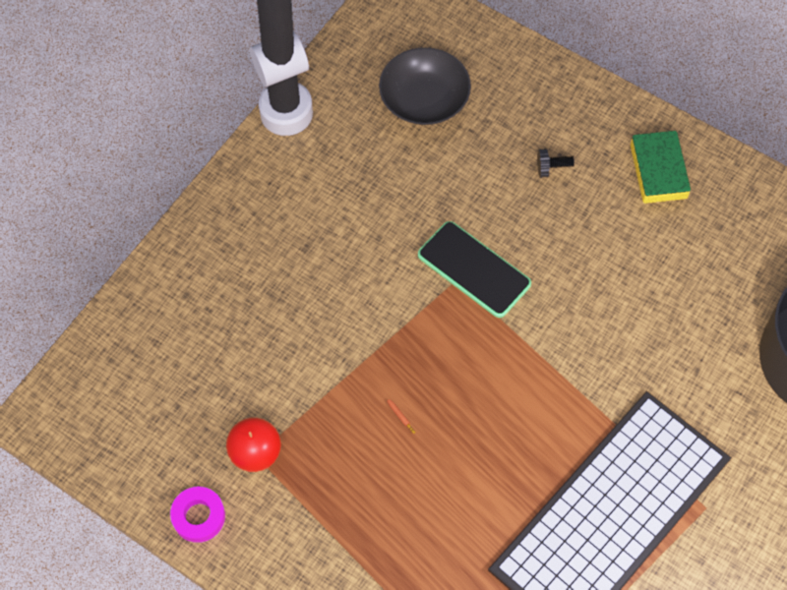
From the phone at (474, 268) to the spot at (778, 347) it is 0.39 metres.
The phone at (474, 268) lies at roughly 1.80 metres from the camera.
The scene depth at the bowl at (425, 86) is 1.93 metres.
The z-distance from the camera to the spot at (297, 43) is 1.77 metres.
